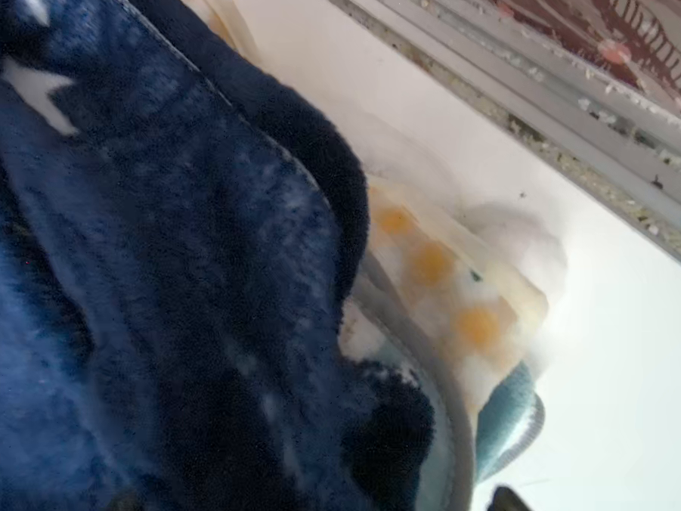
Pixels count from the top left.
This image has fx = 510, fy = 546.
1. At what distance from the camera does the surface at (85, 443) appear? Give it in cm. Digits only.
12.6
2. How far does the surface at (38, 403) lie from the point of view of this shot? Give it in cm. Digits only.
13.3
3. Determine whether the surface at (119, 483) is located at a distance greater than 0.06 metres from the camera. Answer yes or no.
Yes
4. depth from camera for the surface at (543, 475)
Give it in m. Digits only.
0.243
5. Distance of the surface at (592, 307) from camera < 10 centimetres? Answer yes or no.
No
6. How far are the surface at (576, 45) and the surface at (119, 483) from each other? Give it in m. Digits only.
0.313
